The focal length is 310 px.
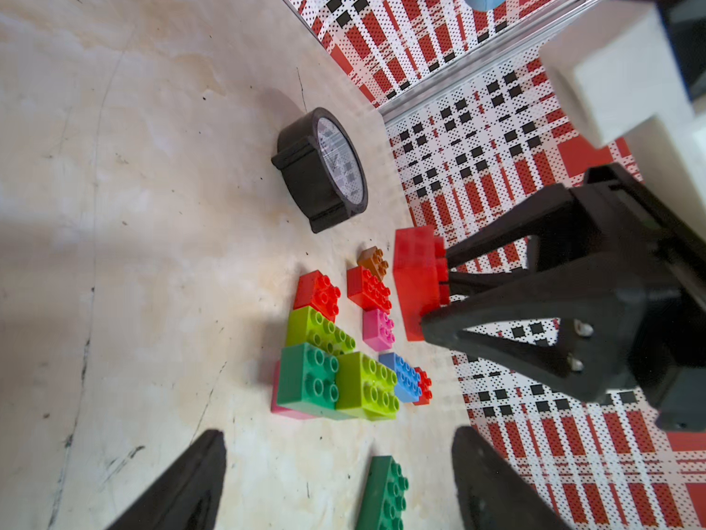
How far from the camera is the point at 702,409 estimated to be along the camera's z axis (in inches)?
4.80

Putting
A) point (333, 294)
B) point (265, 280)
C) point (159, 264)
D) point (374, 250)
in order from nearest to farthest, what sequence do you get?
point (159, 264) → point (265, 280) → point (333, 294) → point (374, 250)

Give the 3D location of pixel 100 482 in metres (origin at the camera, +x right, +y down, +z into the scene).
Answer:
(-0.096, 0.077, 0.114)

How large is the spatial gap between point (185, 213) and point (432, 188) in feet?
2.123

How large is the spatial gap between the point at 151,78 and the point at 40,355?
6.27 inches

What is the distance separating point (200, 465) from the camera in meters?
0.077

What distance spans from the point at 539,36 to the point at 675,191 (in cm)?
71.0

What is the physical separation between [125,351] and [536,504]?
0.506 feet

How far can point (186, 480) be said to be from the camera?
0.233 ft

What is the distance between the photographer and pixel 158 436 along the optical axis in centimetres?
13.6

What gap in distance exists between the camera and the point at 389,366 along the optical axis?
0.341m

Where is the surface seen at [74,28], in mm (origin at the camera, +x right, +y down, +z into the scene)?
(-143, -113, 154)

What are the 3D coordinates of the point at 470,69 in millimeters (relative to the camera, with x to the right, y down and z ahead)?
(252, -395, 696)

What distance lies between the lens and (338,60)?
601 mm

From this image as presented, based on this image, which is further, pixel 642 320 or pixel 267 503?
pixel 267 503

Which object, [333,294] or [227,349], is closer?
[227,349]

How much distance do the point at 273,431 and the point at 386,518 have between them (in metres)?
0.123

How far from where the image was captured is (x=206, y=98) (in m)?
0.226

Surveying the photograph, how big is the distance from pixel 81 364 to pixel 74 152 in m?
0.089

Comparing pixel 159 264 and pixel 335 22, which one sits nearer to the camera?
pixel 159 264

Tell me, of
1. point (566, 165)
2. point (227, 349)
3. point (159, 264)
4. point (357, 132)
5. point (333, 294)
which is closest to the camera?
point (159, 264)

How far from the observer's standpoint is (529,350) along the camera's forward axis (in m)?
0.151

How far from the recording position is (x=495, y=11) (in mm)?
610
